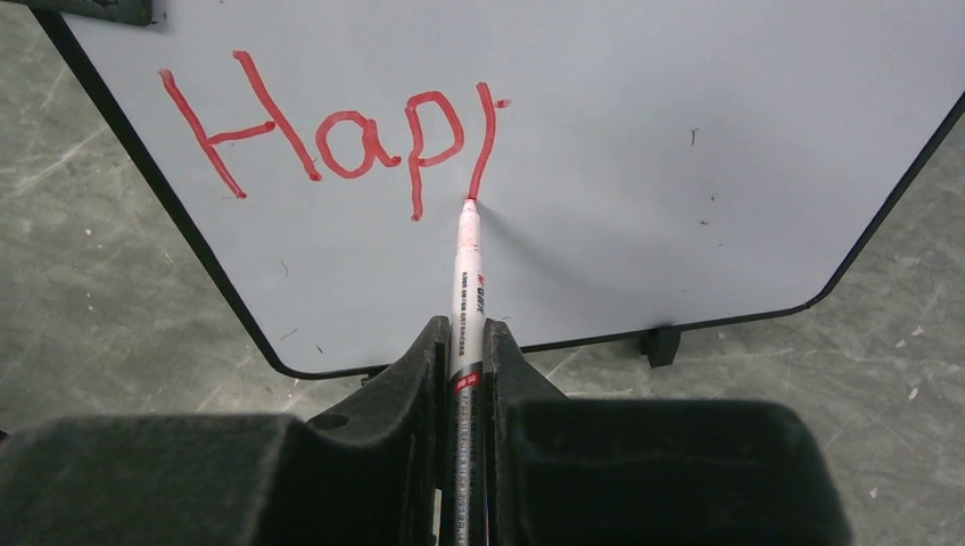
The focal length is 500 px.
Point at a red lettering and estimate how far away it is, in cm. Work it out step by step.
Position in the image: (343, 116)
Edges: (346, 110), (364, 173)
Apparent size = sqrt((364 - 346)^2 + (173 - 110)^2) = 66 px
Physical size: about 2.3 cm
Distance = focal length * physical size / apparent size = 500 * 2.3 / 66 = 17.4 cm
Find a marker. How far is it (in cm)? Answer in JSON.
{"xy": [463, 518], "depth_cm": 9.6}
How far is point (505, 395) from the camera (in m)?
0.090
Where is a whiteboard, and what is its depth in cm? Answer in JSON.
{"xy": [711, 127], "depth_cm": 18.3}
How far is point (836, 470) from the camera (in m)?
0.299
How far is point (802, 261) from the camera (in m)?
0.246
